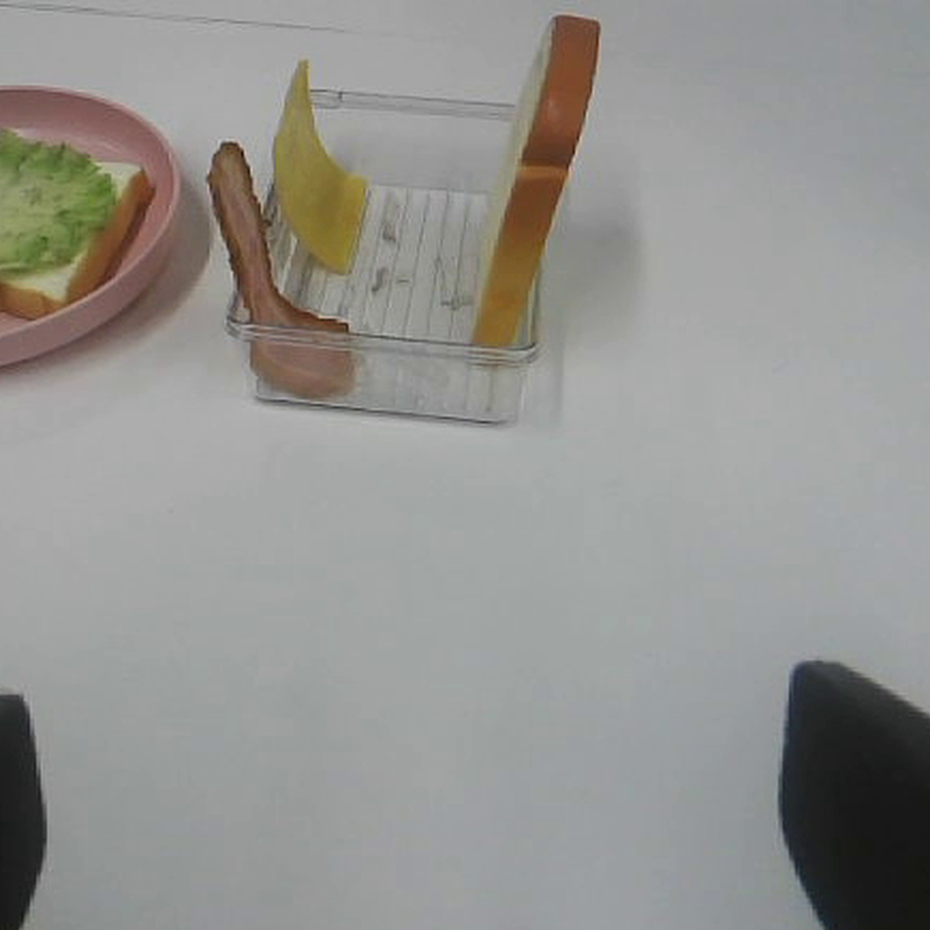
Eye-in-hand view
Query: Where is the upright bread at pixel (535, 180) left-right relative to the gripper fingers, and how far?
Result: right: 62 mm
Query: Does the bacon at pixel (257, 281) appear on the right-hand side relative to the gripper? True or false?
Result: false
Query: In gripper-forward terms, how far away is the upright bread at pixel (535, 180) from the tips?
Result: 337 mm
Query: How far in front of the end effector tip, along its axis, is the bacon at pixel (257, 281)?
Result: 354 mm
